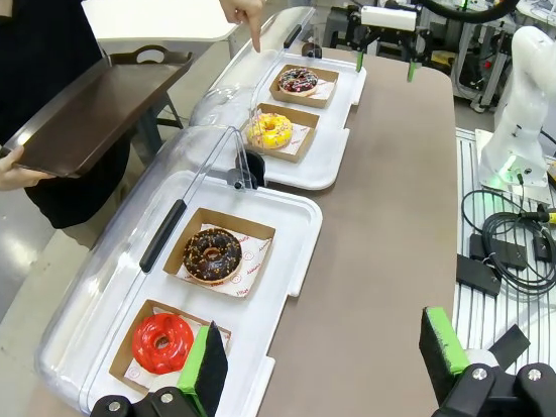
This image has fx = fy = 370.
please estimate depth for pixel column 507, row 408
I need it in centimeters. 8.7
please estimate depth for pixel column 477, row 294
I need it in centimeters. 67.7
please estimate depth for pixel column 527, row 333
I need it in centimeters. 61.1
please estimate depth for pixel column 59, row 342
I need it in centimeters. 34.3
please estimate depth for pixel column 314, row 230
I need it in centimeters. 58.8
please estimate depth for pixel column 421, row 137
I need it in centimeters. 76.0
